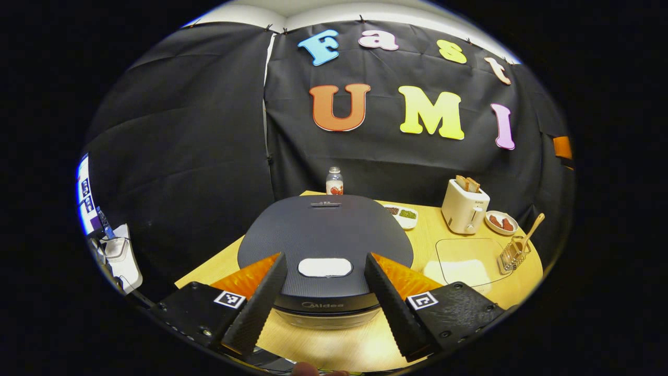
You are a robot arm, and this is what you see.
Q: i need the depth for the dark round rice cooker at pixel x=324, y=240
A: ~7.2 inches
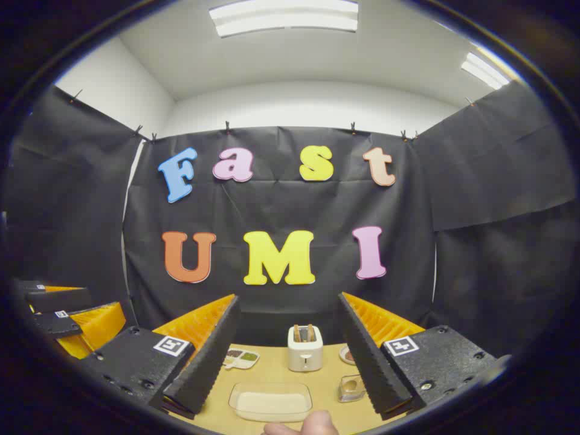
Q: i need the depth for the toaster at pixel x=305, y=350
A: ~19.8 inches
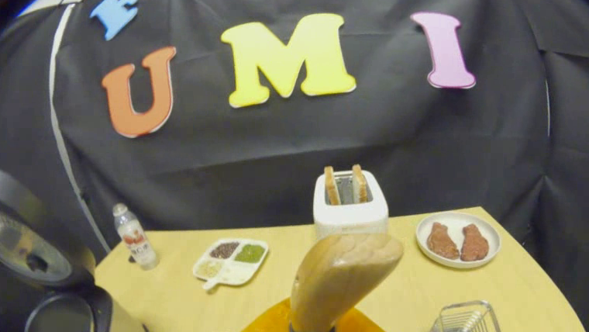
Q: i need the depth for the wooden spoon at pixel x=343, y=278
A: ~2.8 inches
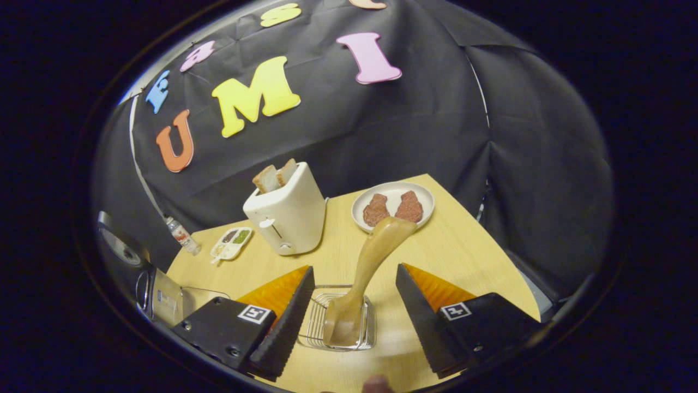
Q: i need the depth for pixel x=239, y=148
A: ~21.6 inches
